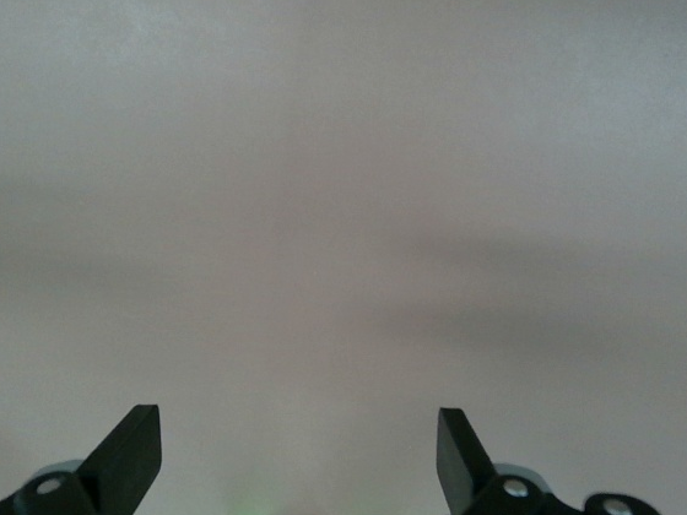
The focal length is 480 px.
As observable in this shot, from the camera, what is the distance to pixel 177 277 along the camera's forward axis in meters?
0.56

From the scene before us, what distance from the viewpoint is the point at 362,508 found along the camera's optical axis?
2.178ft

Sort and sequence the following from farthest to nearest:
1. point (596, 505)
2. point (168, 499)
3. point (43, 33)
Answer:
point (168, 499) → point (43, 33) → point (596, 505)

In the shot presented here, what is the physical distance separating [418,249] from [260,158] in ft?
0.69

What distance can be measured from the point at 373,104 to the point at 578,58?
22.3cm

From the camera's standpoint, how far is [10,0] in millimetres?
471

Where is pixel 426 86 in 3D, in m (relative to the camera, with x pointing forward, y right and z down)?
(0.505, 0.089, -0.184)

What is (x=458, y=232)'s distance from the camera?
1.812ft

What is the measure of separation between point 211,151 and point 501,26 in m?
0.34

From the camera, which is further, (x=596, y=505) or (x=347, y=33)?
(x=347, y=33)

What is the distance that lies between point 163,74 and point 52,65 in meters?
0.12

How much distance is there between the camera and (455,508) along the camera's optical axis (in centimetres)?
13.0

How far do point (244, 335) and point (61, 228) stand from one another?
246 mm

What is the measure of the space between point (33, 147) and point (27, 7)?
14.3cm

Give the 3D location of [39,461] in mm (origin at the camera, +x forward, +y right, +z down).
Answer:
(633, -409, 275)

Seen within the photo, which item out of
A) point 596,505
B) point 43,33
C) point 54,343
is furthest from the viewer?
point 54,343

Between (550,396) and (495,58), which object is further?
(550,396)

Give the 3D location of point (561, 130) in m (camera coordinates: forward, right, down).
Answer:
(0.521, 0.240, -0.140)

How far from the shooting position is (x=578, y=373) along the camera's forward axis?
1.995 ft

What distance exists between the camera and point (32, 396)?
0.60m

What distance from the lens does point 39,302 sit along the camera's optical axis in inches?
22.31

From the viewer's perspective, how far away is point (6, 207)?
1.747 feet

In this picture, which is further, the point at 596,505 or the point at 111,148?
the point at 111,148
